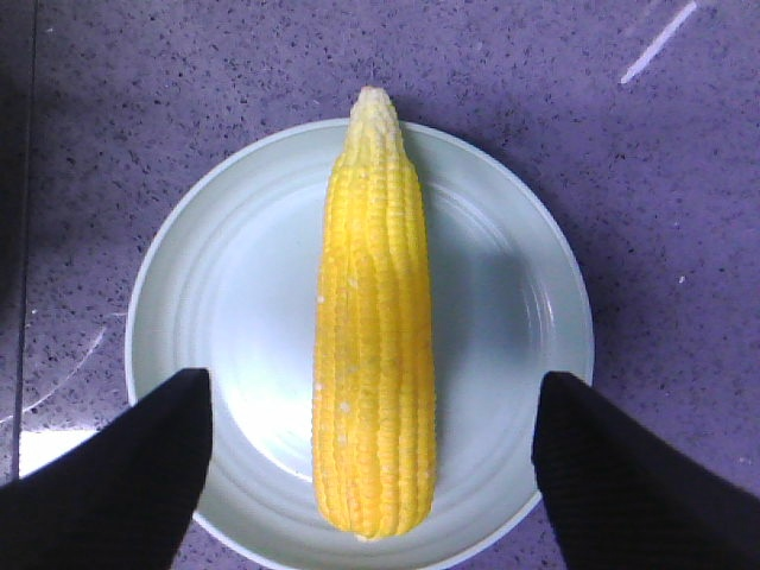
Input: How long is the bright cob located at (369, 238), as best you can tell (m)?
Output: 0.179 meters.
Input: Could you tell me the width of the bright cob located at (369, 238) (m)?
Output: 0.045 meters wide.
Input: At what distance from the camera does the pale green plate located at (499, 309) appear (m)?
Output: Estimated at 0.268 meters.
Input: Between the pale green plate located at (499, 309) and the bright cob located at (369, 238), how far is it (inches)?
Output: About 3.1 inches.
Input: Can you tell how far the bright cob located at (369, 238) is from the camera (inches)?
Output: 8.9 inches or so.
